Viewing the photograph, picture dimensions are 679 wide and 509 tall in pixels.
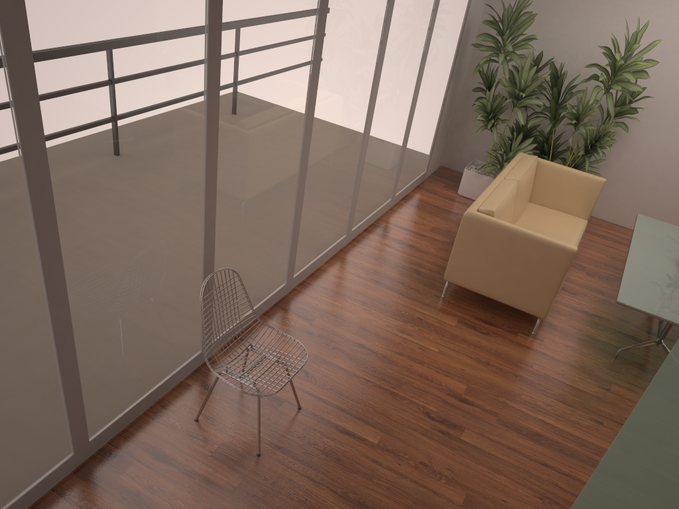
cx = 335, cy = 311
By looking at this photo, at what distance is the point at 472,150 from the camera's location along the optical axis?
23.3 ft

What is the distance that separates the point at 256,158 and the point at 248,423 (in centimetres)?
157

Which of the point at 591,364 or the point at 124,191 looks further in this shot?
the point at 591,364

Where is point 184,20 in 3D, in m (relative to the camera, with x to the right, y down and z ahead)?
(-0.64, -1.24, 2.50)

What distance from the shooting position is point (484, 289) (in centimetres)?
470

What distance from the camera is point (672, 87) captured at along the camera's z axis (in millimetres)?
5868

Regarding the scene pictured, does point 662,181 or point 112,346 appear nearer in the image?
point 112,346

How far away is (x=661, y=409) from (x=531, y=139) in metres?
4.49

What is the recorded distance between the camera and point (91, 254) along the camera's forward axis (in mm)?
2552

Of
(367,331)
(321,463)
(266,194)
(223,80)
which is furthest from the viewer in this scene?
(367,331)

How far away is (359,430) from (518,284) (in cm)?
185

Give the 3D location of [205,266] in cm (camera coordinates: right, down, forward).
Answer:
(-75, -26, 339)

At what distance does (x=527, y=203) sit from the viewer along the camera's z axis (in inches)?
221

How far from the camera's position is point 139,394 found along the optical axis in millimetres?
3322

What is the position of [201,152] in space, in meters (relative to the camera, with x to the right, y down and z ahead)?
(-0.67, -0.80, 2.95)

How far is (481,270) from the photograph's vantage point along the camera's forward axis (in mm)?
4636

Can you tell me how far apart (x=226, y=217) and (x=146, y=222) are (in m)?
0.68

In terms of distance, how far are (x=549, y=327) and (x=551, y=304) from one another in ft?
1.19

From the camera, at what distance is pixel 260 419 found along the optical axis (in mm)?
3243

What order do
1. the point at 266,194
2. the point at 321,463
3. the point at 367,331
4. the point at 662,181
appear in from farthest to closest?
the point at 662,181
the point at 367,331
the point at 266,194
the point at 321,463

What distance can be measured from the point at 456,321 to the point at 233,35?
2746 mm

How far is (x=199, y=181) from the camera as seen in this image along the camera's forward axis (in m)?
3.03

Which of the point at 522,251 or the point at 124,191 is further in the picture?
the point at 522,251
